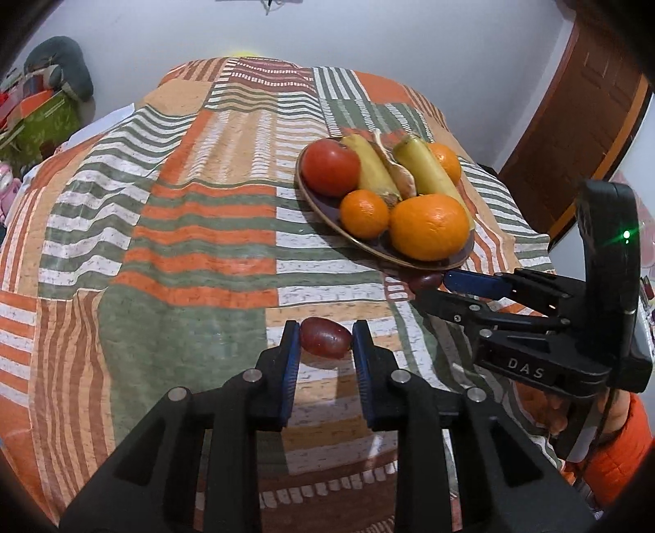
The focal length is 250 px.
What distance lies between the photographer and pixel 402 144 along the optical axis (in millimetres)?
204

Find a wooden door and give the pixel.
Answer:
[581,122]

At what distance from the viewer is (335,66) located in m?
1.016

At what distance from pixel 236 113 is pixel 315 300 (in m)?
0.302

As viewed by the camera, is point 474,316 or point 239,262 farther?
point 239,262

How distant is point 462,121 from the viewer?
1417 millimetres

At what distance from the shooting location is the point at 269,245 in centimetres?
17.9

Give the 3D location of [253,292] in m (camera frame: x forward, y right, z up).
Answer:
(0.156, -0.049, -0.018)

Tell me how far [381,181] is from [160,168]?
204mm

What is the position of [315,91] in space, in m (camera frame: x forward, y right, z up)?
(0.415, -0.027, 0.342)

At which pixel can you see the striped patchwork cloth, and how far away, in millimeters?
[184, 226], 167 millimeters

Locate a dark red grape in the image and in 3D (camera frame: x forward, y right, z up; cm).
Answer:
(325, 338), at (11.0, -0.2, -3.3)

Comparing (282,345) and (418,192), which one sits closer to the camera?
(282,345)

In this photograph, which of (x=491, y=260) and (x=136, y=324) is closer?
(x=136, y=324)

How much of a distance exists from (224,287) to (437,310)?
0.141m

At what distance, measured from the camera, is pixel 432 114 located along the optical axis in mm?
480

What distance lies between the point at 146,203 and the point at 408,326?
0.228 meters

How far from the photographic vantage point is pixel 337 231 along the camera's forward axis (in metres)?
0.177

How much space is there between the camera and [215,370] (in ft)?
0.390

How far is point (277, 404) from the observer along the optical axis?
0.069 m
